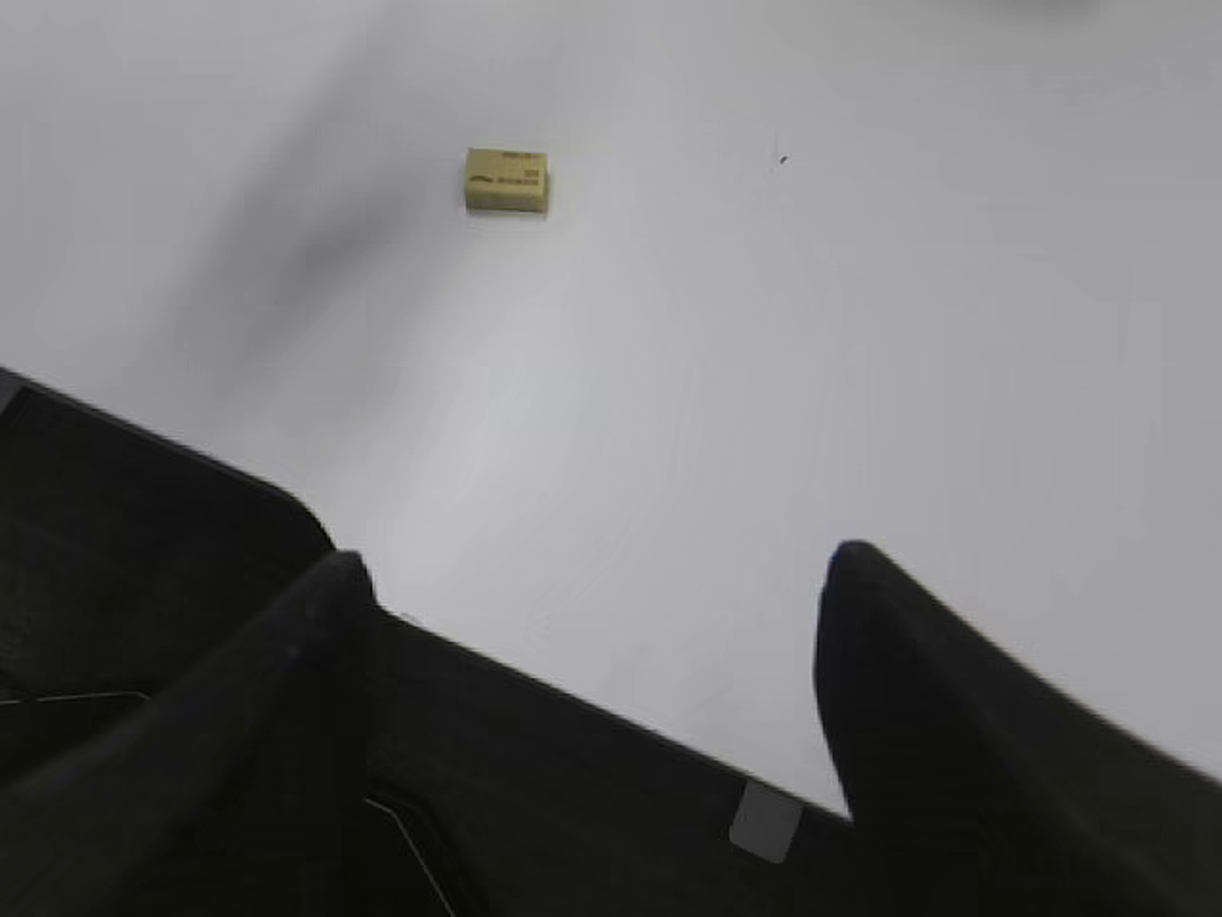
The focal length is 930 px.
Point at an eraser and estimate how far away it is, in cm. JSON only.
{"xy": [506, 180], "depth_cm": 36.6}
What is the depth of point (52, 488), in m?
1.041
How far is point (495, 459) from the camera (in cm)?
33.3
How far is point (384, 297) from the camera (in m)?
0.356
